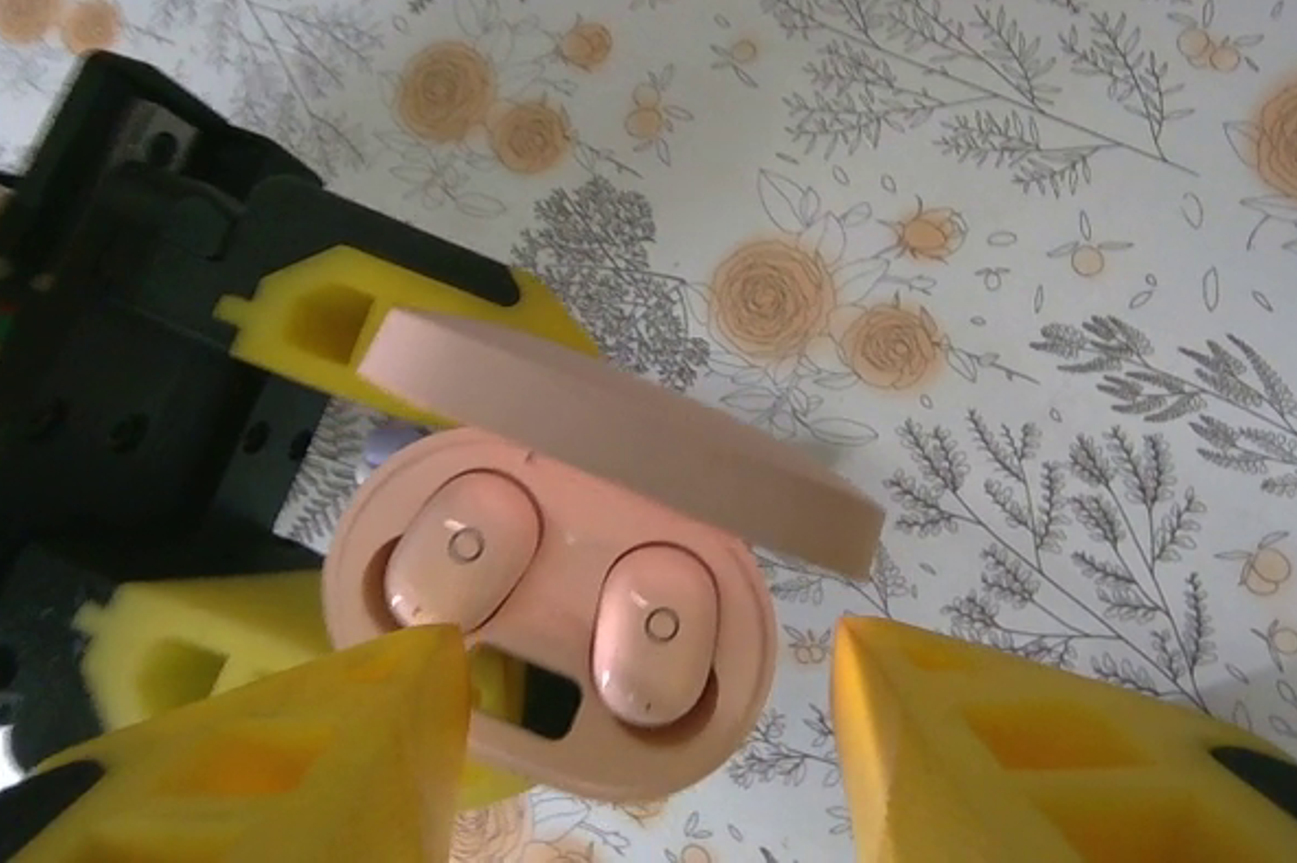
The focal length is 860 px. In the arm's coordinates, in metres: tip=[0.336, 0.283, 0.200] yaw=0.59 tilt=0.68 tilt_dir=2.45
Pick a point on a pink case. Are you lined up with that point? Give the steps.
Pink case: at (621, 463)
Going straight down, the gripper lands at: (665, 651)
Error right in the picture ≈ 0.003 m
Error up in the picture ≈ 0.020 m
Picture right, in the arm's axes = (cos(yaw), sin(yaw)) = (cos(0.59), sin(0.59)) = (0.831, 0.556)
Picture up, in the arm's axes = (-sin(yaw), cos(yaw)) = (-0.556, 0.831)
Move = error right × picture right + error up × picture up = 0.003 × (0.831, 0.556) + 0.020 × (-0.556, 0.831) = (-0.009, 0.018) m
New position = tip + move = (0.336, 0.283) + (-0.009, 0.018) = (0.327, 0.301) m
Length of the move = √((-0.009)² + 0.018²) = 0.02012 m
Lined up (within 0.02 m)? 0.02012 ≥ 0.02, so no
